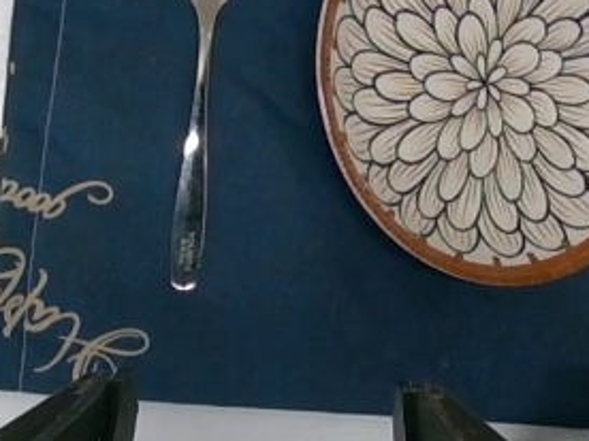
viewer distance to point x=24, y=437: 11.0 cm.
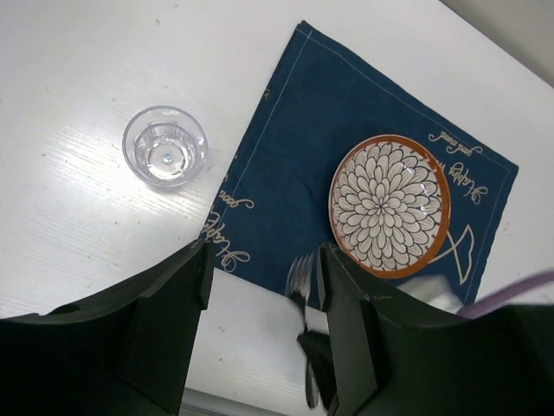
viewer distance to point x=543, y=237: 63.0 cm.
